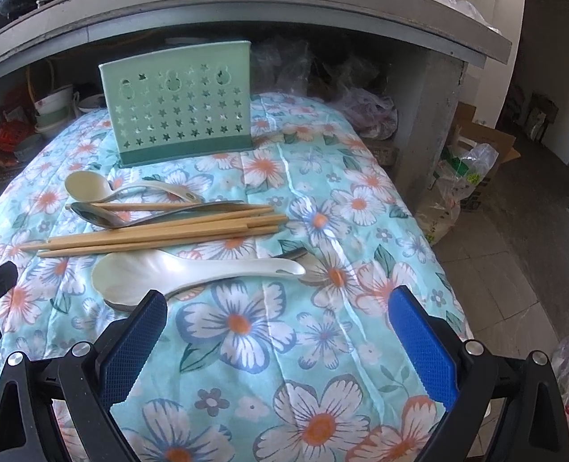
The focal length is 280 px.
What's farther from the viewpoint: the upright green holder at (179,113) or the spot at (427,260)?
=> The upright green holder at (179,113)
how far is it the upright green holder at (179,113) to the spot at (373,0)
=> 39.5 centimeters
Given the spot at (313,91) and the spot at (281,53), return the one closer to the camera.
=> The spot at (281,53)
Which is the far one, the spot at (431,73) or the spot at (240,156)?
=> The spot at (431,73)
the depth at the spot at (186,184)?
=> 26.6 centimeters
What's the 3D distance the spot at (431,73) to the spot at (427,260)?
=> 50.8 centimeters
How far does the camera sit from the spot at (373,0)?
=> 33.7 centimeters
